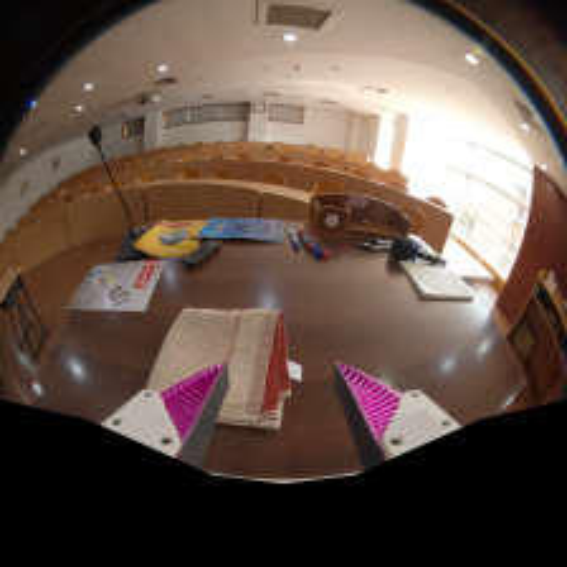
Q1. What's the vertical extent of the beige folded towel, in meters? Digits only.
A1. 0.057

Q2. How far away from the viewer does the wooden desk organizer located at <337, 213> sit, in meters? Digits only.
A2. 0.727

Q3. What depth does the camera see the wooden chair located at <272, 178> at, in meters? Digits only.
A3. 2.518

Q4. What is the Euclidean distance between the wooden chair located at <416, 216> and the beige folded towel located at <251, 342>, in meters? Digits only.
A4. 2.251

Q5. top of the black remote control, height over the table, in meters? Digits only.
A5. 0.019

